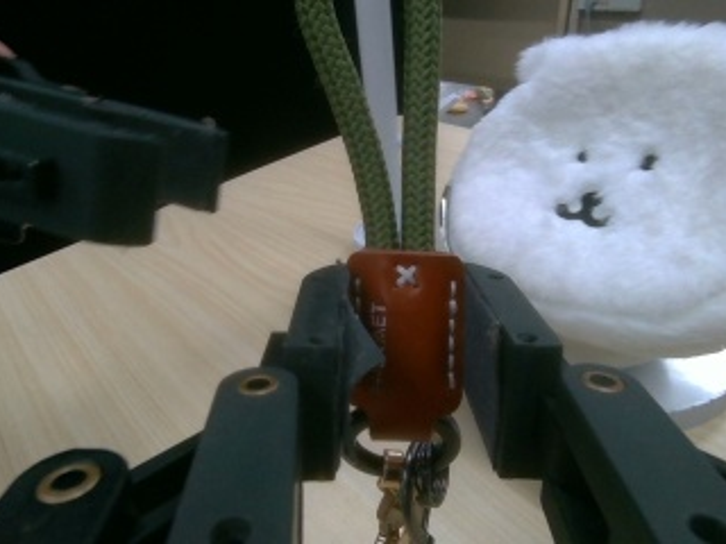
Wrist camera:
(1) Give the depth of the spot at pixel (566,316) relative to the camera. I need it in cm.
Solution: 17.7
(2) Any idea how far the spot at pixel (293,191) is from the spot at pixel (150,429)? I need it in cm.
Solution: 27.2
(3) distance camera the spot at pixel (559,114)
I need it in cm.
Solution: 21.6
(4) From this vantage point, how far off is the spot at pixel (293,191)? I need it in cm.
Solution: 47.0
(5) Estimate the distance between the camera and the spot at pixel (307,316). I need it in cm.
Solution: 7.6
(6) how far away is the spot at pixel (579,141) from the camera in this shot
I need it in cm.
Solution: 20.9
(7) Measure the straight-line distance from the spot at pixel (715,121) to the spot at pixel (559,114). I need it in cm.
Solution: 6.1
